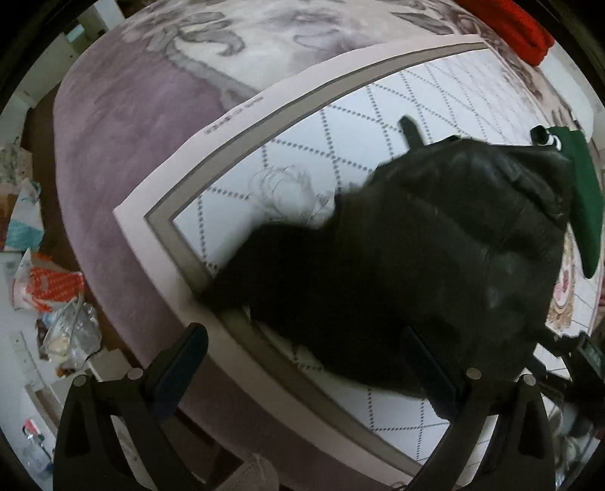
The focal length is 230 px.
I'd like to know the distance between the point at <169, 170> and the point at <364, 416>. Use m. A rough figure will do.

roughly 0.29 m

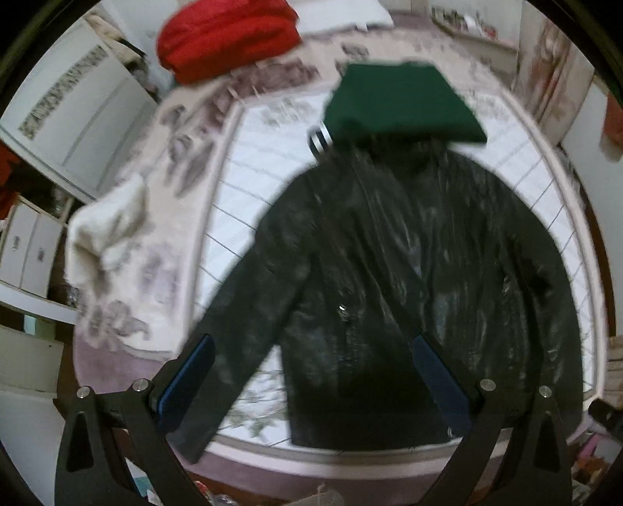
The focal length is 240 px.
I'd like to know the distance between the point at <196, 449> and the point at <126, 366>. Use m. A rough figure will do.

roughly 0.28 m

